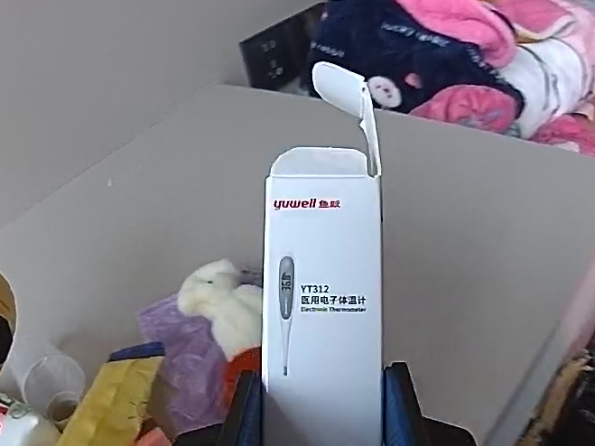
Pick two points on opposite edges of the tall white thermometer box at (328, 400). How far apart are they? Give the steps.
Real span ≈ 2.5 cm
Endpoints: (264, 400), (381, 401)
Apparent span = √((381 - 264)² + (401 - 400)²) = 117 px
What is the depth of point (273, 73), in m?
0.727
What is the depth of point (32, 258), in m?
0.456
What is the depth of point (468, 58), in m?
0.600
